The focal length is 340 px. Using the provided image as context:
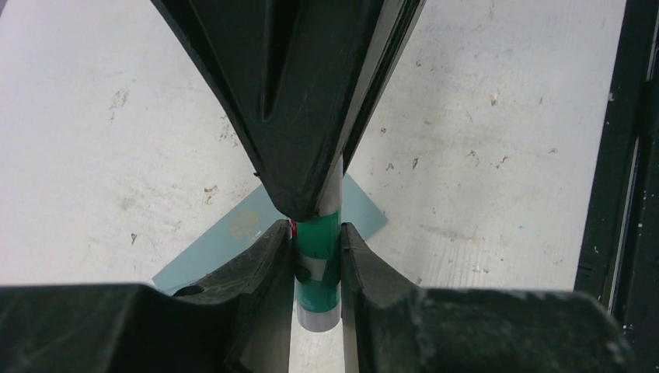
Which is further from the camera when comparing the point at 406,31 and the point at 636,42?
the point at 636,42

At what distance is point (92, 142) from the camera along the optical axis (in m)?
0.377

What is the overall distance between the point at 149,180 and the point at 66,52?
0.667 feet

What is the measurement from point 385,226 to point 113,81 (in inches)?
13.75

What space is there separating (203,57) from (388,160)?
255 millimetres

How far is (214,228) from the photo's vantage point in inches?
13.42

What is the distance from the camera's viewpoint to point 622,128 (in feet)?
1.003

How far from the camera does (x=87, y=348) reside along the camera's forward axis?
30 mm

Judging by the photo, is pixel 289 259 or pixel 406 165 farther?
pixel 406 165

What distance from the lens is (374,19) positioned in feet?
0.218

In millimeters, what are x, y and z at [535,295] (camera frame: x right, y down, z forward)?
(21, 11, 33)

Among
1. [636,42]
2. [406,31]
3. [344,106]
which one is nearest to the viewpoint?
[344,106]

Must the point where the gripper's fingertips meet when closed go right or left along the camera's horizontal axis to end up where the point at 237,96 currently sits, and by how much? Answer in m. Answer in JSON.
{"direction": "left", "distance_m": 0.021}

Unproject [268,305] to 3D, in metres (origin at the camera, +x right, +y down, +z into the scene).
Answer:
(-0.016, 0.031, 0.091)

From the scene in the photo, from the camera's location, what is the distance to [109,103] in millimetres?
381

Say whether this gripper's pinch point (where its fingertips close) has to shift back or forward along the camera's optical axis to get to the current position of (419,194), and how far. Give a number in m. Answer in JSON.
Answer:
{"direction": "forward", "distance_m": 0.170}

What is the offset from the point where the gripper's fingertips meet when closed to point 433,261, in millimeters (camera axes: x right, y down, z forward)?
(102, 48, 159)

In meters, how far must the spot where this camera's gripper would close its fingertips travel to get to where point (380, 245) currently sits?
0.179

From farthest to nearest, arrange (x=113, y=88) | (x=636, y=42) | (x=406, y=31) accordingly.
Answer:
(x=113, y=88) → (x=636, y=42) → (x=406, y=31)

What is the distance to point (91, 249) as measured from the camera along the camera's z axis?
357 mm

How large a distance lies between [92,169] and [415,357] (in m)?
0.434

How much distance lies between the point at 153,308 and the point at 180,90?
38.2 cm

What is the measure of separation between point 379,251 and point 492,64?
8.41 inches

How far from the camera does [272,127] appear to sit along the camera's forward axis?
0.317 ft

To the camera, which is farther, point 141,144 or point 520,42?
point 141,144

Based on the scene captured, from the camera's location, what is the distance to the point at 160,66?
1.245 feet

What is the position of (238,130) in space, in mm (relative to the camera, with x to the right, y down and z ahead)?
(-27, -18, 101)
